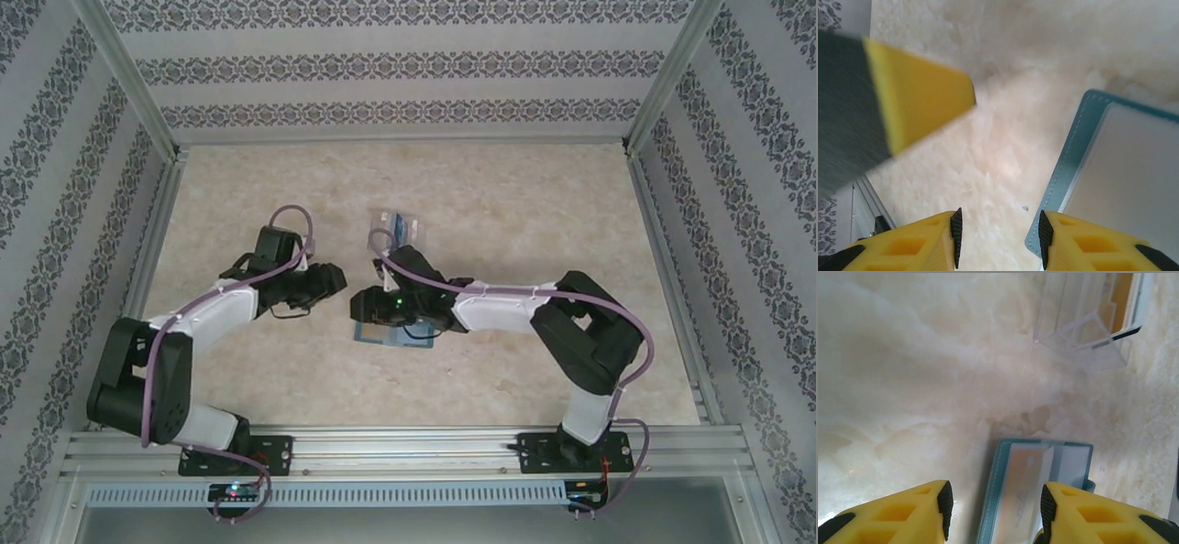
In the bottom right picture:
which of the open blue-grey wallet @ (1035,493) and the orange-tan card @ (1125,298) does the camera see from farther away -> The open blue-grey wallet.
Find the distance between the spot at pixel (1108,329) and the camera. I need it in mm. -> 155mm.
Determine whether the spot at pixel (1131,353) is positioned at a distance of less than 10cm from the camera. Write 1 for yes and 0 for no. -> 0
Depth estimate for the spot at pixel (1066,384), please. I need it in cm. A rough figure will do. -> 22cm.
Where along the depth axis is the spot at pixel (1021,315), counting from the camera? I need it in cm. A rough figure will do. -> 17cm.
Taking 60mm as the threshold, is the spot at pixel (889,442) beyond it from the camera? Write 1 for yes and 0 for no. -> 1
